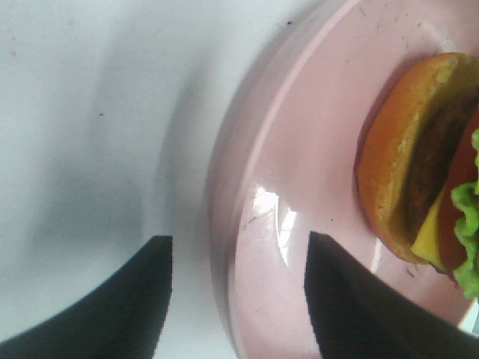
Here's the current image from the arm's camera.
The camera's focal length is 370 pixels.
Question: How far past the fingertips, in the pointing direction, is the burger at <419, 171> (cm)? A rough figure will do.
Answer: 4 cm

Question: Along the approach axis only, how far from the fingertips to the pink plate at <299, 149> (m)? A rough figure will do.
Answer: 0.06 m

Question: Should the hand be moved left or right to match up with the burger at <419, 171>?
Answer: Right

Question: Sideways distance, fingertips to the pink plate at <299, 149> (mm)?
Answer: Right by 28 mm

